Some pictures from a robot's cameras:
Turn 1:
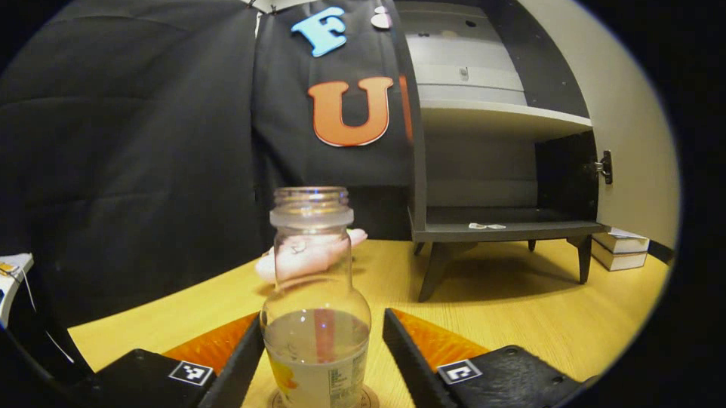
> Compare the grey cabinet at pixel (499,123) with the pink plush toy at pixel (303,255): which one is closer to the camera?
The pink plush toy.
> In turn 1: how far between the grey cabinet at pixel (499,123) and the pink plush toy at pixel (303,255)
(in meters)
~0.404 metres.
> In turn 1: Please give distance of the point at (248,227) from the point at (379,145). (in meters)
~0.563 metres.
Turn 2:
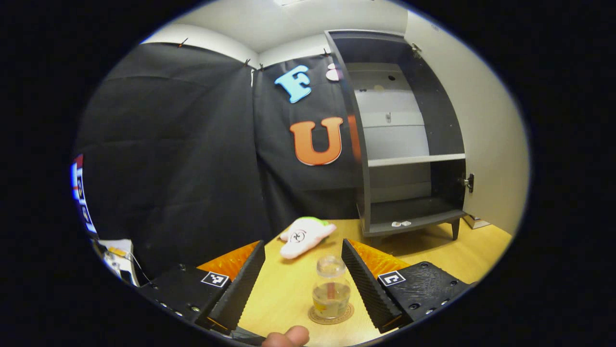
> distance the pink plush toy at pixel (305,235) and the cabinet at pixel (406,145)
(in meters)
~0.579 metres.
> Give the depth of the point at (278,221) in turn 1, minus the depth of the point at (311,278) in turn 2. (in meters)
-0.234 metres.
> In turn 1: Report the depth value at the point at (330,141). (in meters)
~0.771 metres.
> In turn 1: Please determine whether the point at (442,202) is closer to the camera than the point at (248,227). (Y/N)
Y.
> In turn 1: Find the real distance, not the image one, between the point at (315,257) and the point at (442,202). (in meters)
~0.504 metres.
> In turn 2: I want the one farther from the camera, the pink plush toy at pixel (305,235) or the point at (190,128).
The point at (190,128).
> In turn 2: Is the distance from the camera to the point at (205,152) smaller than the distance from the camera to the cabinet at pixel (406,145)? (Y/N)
N.
